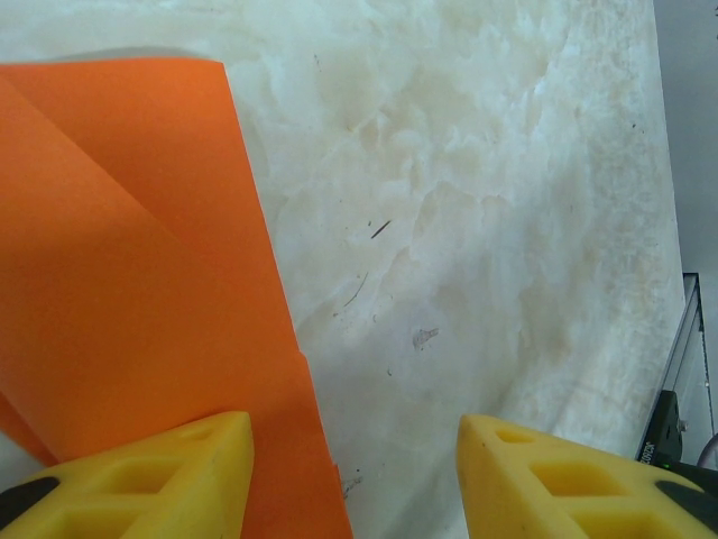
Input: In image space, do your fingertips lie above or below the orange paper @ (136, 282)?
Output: below
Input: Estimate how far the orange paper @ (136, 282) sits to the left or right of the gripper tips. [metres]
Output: left 0.041 metres
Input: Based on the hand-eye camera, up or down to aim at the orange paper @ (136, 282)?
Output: up
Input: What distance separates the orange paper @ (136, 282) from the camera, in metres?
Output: 0.083 metres
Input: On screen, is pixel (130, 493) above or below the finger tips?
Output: below
